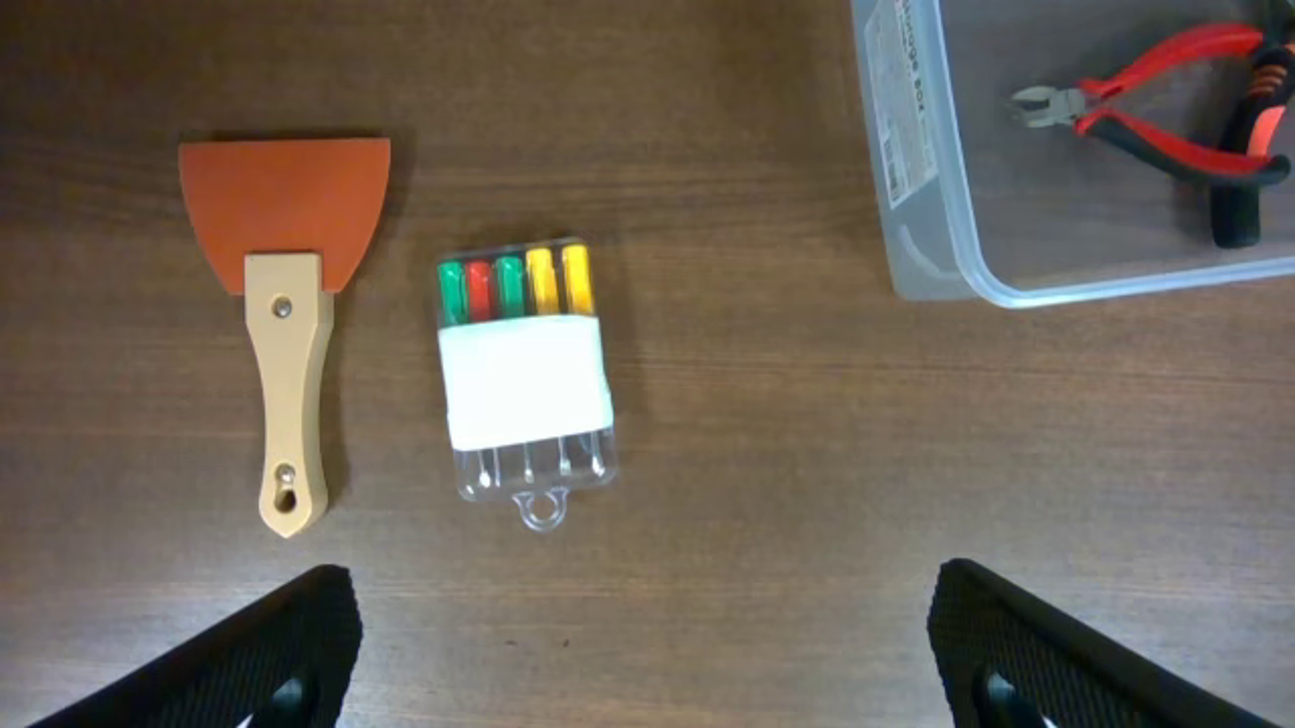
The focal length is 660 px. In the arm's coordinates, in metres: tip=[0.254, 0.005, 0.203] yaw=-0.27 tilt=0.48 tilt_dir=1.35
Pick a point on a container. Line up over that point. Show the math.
Container: at (529, 397)
Spot straight below the gripper: (656, 449)
Gap right in the picture ~ -0.055 m
Gap up in the picture ~ 0.025 m
Picture right, in the arm's axes = (cos(yaw), sin(yaw)) = (cos(-0.27), sin(-0.27)) = (0.964, -0.267)
Picture up, in the arm's axes = (-sin(yaw), cos(yaw)) = (0.267, 0.964)
Move = gap right * picture right + gap up * picture up = -0.055 * (0.964, -0.267) + 0.025 * (0.267, 0.964) = (-0.046, 0.039) m
Target = tip + move = (0.254, 0.005) + (-0.046, 0.039) = (0.208, 0.044) m
Distance to move = sqrt((-0.046)**2 + 0.039**2) = 0.060 m
Lined up before the move (within 0.02 m)? 0.060 >= 0.02, so no
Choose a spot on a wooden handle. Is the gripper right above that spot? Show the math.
Wooden handle: at (290, 304)
Spot straight below the gripper: (656, 449)
Gap right in the picture ~ -0.168 m
Gap up in the picture ~ 0.066 m
Picture right, in the arm's axes = (cos(yaw), sin(yaw)) = (cos(-0.27), sin(-0.27)) = (0.964, -0.267)
Picture up, in the arm's axes = (-sin(yaw), cos(yaw)) = (0.267, 0.964)
Move = gap right * picture right + gap up * picture up = -0.168 * (0.964, -0.267) + 0.066 * (0.267, 0.964) = (-0.144, 0.108) m
Target = tip + move = (0.254, 0.005) + (-0.144, 0.108) = (0.110, 0.113) m
Distance to move = sqrt((-0.144)**2 + 0.108**2) = 0.180 m
Lined up (within 0.02 m)? 0.180 >= 0.02, so no
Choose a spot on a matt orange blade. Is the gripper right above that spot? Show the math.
Matt orange blade: at (280, 195)
Spot straight below the gripper: (656, 449)
Gap right in the picture ~ -0.173 m
Gap up in the picture ~ 0.116 m
Picture right, in the arm's axes = (cos(yaw), sin(yaw)) = (cos(-0.27), sin(-0.27)) = (0.964, -0.267)
Picture up, in the arm's axes = (-sin(yaw), cos(yaw)) = (0.267, 0.964)
Move = gap right * picture right + gap up * picture up = -0.173 * (0.964, -0.267) + 0.116 * (0.267, 0.964) = (-0.136, 0.158) m
Target = tip + move = (0.254, 0.005) + (-0.136, 0.158) = (0.118, 0.163) m
Distance to move = sqrt((-0.136)**2 + 0.158**2) = 0.208 m
Lined up (within 0.02 m)? 0.208 >= 0.02, so no
